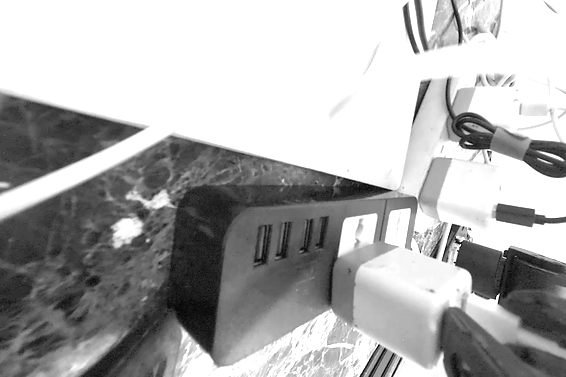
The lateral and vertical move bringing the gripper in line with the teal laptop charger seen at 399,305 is 34 millimetres right and 3 millimetres up.
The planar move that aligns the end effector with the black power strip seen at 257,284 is 16 millimetres left and 16 millimetres up.
